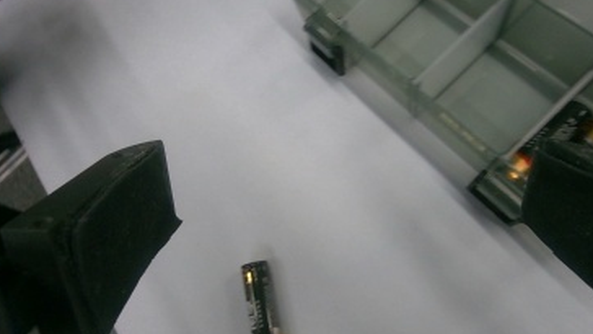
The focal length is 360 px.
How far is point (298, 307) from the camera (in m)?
0.182
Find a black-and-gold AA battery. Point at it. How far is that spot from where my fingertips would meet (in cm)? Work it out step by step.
Where the fingertips would meet: at (348, 178), depth ≈ 11.2 cm
Black-and-gold AA battery: at (259, 313), depth ≈ 17.3 cm
Forward = object depth − fingertip depth = 17.3 − 11.2 = 6.1 cm
Right of the fingertips ≈ -3.9 cm
Down from the fingertips ≈ 7.0 cm
Total distance = √(forward² + right² + down²) = √(6.1² + (-3.9)² + 7.0²) = 10.1 cm
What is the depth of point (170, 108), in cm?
23.1
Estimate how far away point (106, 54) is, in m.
0.256
